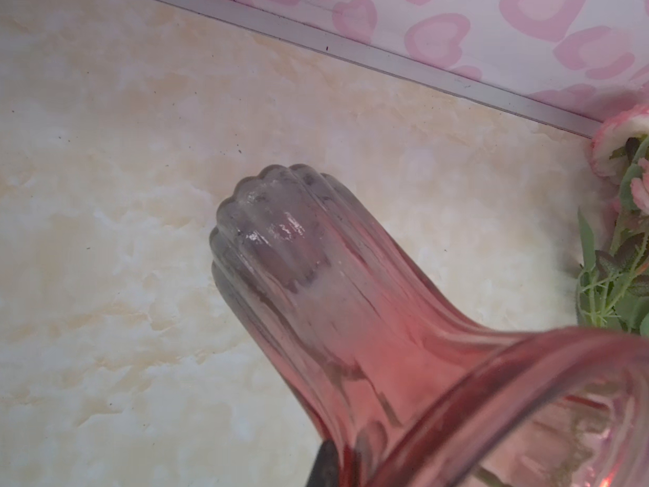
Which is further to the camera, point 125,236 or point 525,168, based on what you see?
point 525,168

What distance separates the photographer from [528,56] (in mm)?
321

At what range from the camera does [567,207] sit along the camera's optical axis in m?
0.33

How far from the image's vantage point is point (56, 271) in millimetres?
252

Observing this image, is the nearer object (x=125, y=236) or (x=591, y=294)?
(x=125, y=236)

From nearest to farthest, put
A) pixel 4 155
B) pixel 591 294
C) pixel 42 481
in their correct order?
pixel 42 481
pixel 4 155
pixel 591 294

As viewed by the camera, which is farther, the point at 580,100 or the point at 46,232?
the point at 580,100

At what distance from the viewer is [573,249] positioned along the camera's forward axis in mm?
328

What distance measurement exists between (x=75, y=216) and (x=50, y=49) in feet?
0.39

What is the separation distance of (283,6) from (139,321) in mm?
270

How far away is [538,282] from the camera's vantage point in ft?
1.03

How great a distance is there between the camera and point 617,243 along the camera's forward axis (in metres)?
0.30

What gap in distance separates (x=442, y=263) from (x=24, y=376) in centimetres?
30.7

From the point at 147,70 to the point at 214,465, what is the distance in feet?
0.91

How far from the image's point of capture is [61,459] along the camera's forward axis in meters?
0.23

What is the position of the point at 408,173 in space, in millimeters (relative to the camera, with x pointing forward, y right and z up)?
(311, 75, 58)

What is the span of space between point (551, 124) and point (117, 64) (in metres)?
0.40

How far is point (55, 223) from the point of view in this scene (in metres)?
0.26

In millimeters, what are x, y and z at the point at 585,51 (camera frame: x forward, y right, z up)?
(303, 234, 160)

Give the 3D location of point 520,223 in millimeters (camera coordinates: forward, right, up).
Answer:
(322, 187, 17)

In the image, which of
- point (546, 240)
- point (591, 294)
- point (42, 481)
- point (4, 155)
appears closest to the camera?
point (42, 481)

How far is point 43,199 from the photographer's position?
0.26m

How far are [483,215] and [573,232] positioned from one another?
0.334ft
